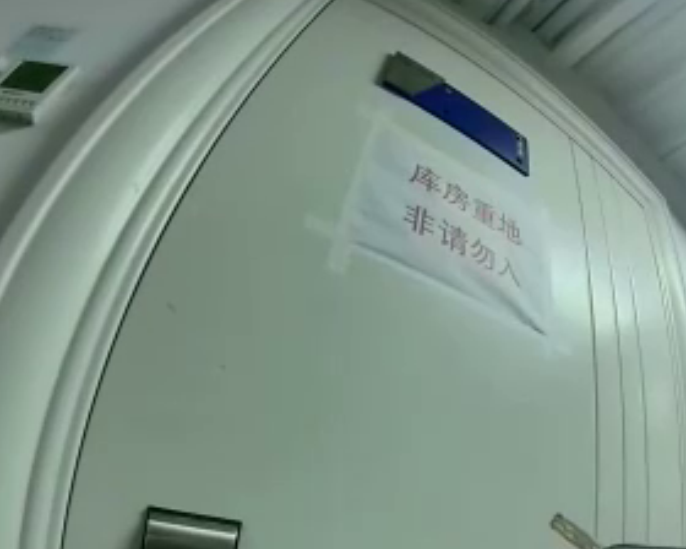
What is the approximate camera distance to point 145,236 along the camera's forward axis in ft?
1.089

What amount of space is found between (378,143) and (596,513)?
57.6 centimetres

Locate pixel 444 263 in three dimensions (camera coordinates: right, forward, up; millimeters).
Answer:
(118, 439, 16)

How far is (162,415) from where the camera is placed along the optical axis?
26.5cm

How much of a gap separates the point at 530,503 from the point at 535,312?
25.9 cm

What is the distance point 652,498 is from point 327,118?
0.754m

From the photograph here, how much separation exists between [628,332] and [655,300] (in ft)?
0.694

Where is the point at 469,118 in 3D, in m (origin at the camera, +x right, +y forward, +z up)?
(0.198, 0.622, 0.272)

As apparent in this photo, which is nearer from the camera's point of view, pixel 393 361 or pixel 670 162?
pixel 393 361

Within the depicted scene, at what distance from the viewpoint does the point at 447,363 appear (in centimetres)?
37.3

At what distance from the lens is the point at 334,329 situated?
349 mm

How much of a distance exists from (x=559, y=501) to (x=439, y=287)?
302mm

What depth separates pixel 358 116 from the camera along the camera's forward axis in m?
0.516

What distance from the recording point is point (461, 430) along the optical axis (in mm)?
338

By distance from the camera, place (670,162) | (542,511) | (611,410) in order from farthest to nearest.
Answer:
(670,162) → (611,410) → (542,511)

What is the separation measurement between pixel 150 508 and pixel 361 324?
239mm

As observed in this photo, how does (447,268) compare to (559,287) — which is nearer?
(447,268)

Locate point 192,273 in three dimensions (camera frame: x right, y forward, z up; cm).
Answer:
(-13.0, 33.3, 0.5)

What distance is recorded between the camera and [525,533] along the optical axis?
0.297 metres

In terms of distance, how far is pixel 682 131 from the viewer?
1.157 meters

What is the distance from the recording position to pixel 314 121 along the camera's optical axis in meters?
0.480

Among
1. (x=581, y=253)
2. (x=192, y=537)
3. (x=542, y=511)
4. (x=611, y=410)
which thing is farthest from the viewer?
(x=581, y=253)

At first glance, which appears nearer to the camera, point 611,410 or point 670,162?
point 611,410
